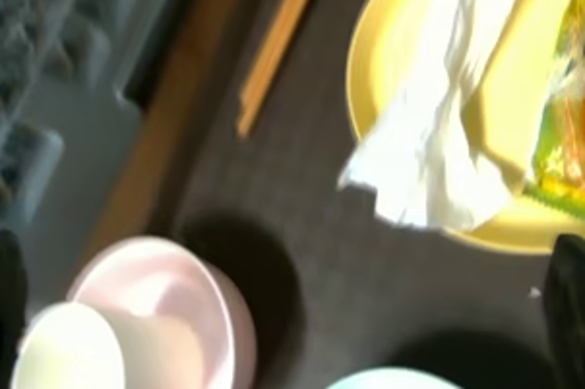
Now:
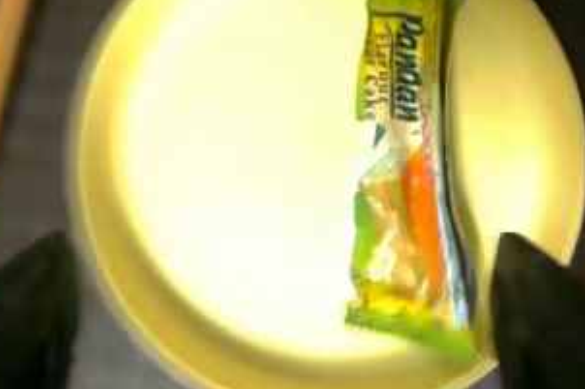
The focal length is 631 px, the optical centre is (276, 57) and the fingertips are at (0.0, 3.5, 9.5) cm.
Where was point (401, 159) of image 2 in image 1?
out of view
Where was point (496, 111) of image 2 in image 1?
out of view
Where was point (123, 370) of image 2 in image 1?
[348, 210]
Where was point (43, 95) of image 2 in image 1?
[324, 21]
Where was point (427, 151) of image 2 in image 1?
out of view
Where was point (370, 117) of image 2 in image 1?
[566, 54]
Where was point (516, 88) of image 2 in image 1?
out of view
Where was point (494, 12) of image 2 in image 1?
out of view
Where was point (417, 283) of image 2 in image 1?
[583, 176]
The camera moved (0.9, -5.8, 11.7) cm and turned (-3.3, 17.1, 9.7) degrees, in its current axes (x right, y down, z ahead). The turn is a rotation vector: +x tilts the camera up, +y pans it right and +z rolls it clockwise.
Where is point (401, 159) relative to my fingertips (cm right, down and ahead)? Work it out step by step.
Match in image 1: out of view, so can't triangulate
Estimated depth ≈ 22.5 cm
Right of the camera = (x − centre x) × depth ÷ focal length = (401 − 276) × 22.5 ÷ 631 = 4.5 cm
Down from the camera = (y − centre y) × depth ÷ focal length = (159 − 57) × 22.5 ÷ 631 = 3.6 cm
Offset = (right, down, depth) − fingertips = (4.5, 3.6, 22.5) − (0.0, 3.5, 9.5) = (4.5, 0.1, 13.0) cm
Is that point where the fingertips would close? no
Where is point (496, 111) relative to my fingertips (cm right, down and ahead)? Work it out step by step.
Match in image 1: out of view, so can't triangulate
Estimated depth ≈ 22.9 cm
Right of the camera = (x − centre x) × depth ÷ focal length = (496 − 276) × 22.9 ÷ 631 = 8.0 cm
Down from the camera = (y − centre y) × depth ÷ focal length = (111 − 57) × 22.9 ÷ 631 = 2.0 cm
Offset = (right, down, depth) − fingertips = (8.0, 2.0, 22.9) − (0.0, 3.5, 9.5) = (8.0, -1.5, 13.4) cm
Is that point where the fingertips would close? no
